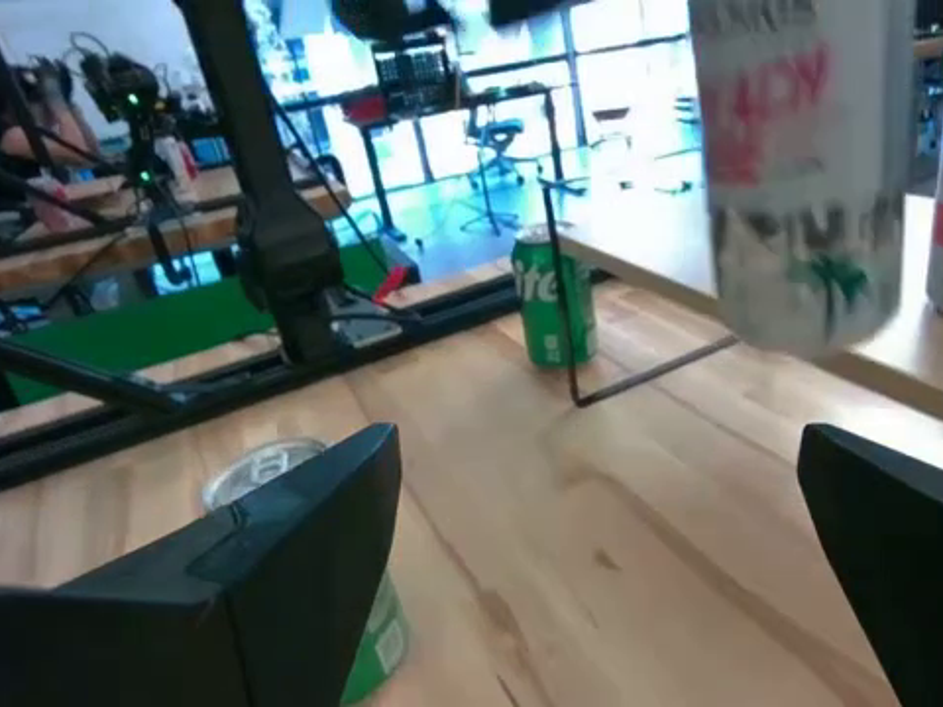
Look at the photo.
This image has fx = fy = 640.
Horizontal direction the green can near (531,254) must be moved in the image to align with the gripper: right.
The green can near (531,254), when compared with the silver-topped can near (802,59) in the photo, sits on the left.
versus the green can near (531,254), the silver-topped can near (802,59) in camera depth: closer
